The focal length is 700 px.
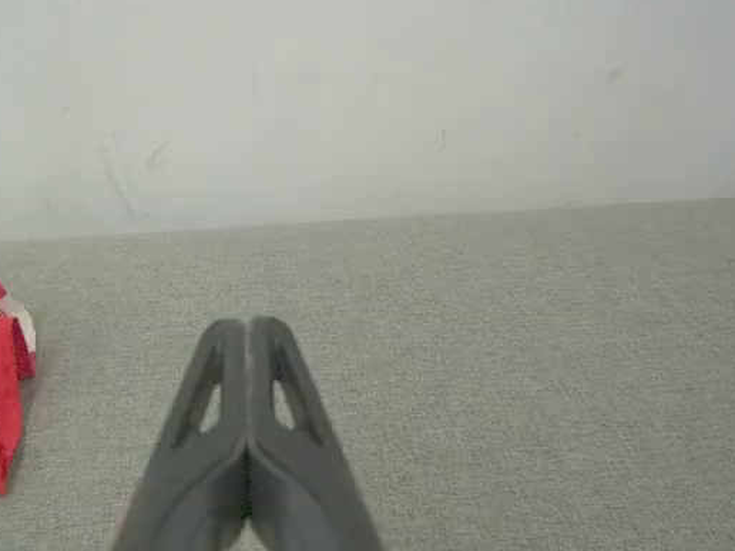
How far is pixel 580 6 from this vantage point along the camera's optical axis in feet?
1.669

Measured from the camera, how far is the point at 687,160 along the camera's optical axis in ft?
1.977

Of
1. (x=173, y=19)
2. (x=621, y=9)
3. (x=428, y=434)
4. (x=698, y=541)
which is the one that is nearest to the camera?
(x=698, y=541)

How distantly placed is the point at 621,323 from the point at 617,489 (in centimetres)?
10.3

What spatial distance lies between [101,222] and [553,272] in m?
0.359

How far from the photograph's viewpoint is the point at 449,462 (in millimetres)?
270

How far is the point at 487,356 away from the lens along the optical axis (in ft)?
1.059

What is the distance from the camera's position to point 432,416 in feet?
0.950

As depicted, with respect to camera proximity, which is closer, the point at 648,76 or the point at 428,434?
the point at 428,434

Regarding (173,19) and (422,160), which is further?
(422,160)

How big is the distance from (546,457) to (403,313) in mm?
100

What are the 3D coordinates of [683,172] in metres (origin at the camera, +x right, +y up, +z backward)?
(0.256, 0.084, -0.609)

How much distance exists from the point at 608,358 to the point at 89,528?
0.225m

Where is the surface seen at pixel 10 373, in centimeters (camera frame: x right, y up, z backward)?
(-14.8, -4.2, -27.6)

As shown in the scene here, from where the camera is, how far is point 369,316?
0.344 metres

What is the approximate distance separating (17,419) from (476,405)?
0.613 feet

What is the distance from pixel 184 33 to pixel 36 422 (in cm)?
30.4

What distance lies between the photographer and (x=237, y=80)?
1.646ft

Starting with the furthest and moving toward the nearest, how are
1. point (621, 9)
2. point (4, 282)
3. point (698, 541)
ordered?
point (621, 9) → point (4, 282) → point (698, 541)

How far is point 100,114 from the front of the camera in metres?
0.500

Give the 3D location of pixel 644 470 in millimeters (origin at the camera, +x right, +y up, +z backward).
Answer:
(99, -71, -273)

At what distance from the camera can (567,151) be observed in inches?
22.86

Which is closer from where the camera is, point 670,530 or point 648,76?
point 670,530
